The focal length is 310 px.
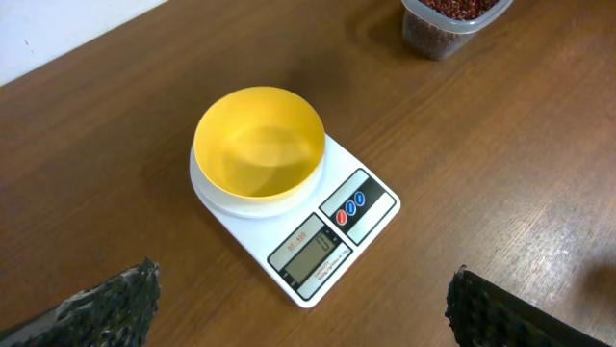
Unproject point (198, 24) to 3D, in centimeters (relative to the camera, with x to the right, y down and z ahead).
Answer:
(-16.8, -22.8, 47.4)

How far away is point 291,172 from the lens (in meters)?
0.320

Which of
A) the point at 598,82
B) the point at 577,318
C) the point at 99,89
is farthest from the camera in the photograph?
the point at 598,82

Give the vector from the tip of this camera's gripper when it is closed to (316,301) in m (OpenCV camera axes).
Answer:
(0.008, 0.085, 0.196)

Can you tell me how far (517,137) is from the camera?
1.302 feet

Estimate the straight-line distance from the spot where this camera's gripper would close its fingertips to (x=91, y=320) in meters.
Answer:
0.054

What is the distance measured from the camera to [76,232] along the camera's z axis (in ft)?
1.075

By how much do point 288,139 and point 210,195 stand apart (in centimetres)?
9.9

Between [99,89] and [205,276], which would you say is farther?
[99,89]

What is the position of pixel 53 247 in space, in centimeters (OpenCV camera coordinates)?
(-26.4, 7.6, 32.0)

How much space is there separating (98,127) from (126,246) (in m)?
0.164

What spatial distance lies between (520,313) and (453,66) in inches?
17.86

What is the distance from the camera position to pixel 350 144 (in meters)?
0.385

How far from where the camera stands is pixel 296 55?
0.450m

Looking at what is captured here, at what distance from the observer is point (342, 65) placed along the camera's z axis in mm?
443

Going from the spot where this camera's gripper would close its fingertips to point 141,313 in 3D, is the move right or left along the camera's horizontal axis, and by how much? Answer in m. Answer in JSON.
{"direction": "left", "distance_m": 0.045}

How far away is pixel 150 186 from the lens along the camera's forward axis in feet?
1.159

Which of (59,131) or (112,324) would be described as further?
(59,131)

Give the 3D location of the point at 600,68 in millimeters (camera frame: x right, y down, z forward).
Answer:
(427, -154, 453)

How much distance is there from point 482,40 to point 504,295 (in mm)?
512

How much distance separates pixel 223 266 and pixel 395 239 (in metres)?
0.181

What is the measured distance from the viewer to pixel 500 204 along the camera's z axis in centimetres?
35.5

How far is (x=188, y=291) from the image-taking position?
0.305 metres

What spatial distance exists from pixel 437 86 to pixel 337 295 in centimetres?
30.9

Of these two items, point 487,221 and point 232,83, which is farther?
point 232,83

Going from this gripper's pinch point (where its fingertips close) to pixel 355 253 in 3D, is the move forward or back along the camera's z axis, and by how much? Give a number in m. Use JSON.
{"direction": "forward", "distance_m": 0.217}

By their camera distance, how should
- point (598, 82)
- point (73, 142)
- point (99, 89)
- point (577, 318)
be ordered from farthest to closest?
1. point (598, 82)
2. point (99, 89)
3. point (73, 142)
4. point (577, 318)
